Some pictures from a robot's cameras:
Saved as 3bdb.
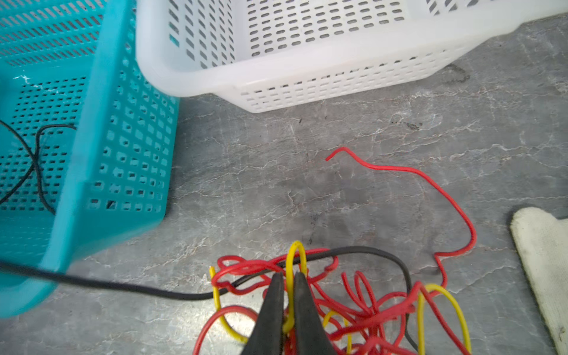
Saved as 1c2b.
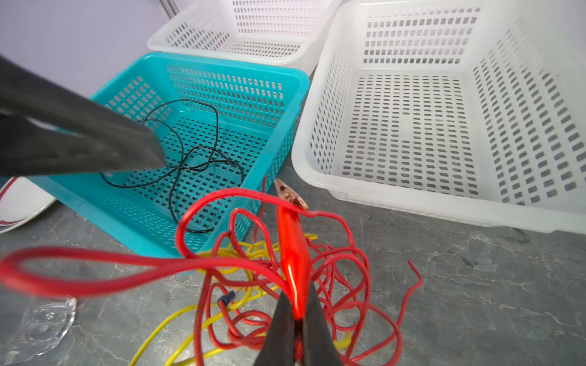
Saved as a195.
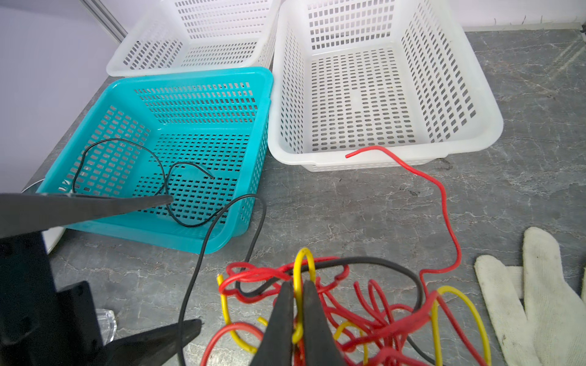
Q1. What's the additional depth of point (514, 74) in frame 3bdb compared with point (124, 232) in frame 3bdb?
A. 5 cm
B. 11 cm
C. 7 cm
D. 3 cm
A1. D

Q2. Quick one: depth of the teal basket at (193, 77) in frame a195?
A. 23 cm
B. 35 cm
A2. B

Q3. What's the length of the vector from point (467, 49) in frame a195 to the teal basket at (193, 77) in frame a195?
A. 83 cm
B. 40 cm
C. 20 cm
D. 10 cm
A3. B

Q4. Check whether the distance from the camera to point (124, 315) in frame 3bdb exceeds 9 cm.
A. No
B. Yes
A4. B

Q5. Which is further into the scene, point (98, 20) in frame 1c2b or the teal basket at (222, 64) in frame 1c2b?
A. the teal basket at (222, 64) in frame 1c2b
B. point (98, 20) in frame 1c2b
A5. B

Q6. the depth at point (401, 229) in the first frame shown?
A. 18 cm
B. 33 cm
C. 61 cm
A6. A

